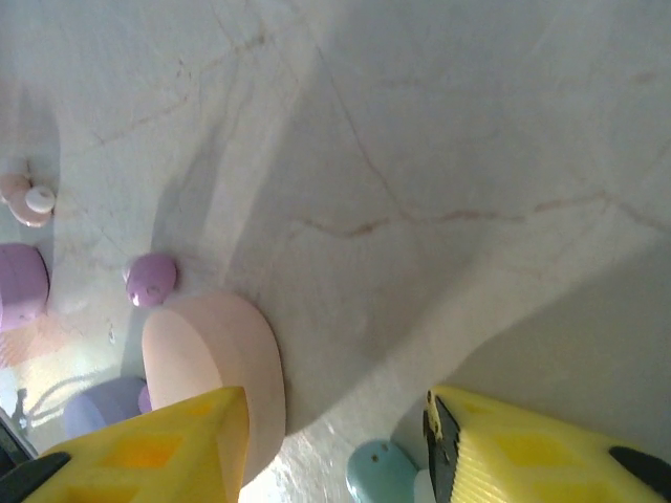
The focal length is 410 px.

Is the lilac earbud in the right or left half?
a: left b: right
a
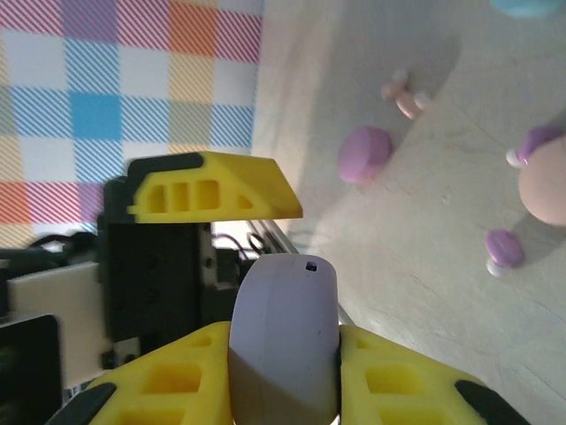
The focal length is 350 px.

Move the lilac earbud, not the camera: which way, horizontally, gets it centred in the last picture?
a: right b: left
b
